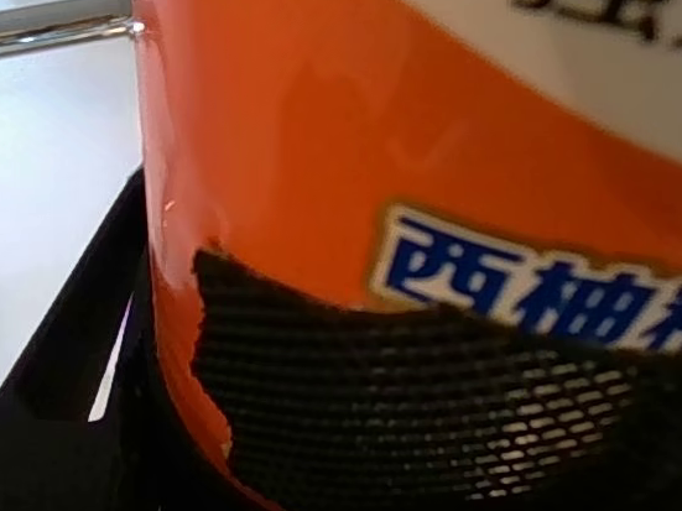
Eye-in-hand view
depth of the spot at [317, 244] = 6 centimeters
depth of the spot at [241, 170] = 6 centimeters
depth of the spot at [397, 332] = 6 centimeters
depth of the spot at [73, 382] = 9 centimeters
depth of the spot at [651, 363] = 6 centimeters
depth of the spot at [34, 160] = 53 centimeters
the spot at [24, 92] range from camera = 50 centimeters
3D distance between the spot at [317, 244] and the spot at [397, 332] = 1 centimeter
